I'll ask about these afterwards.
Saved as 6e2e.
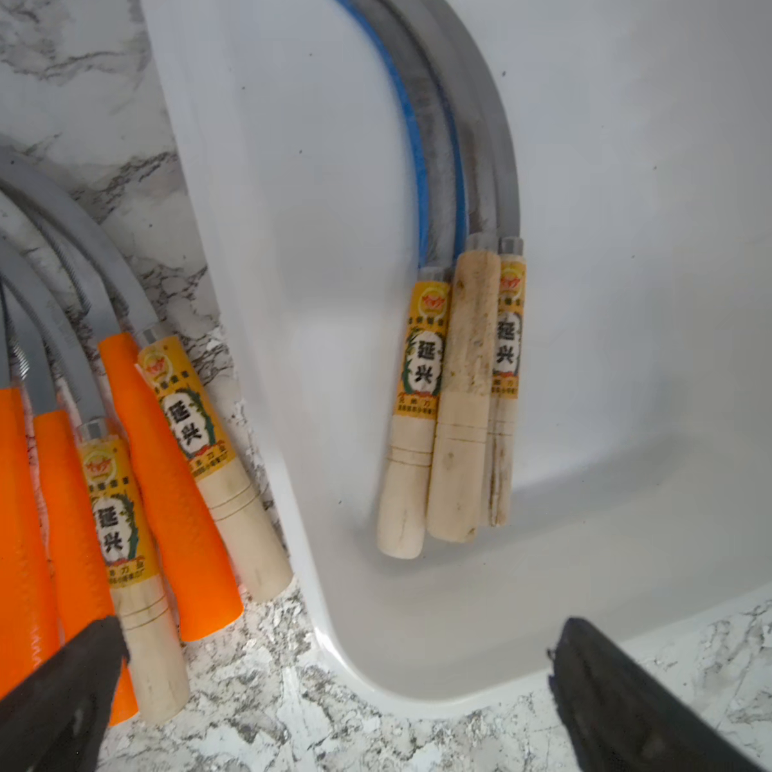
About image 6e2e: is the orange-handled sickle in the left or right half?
left

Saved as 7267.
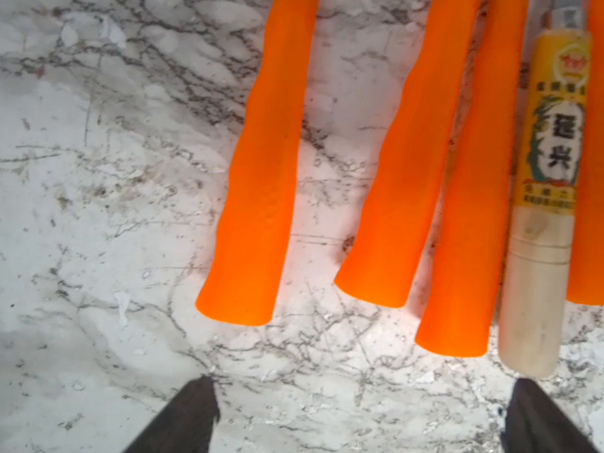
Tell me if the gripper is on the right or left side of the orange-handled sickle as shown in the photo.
left

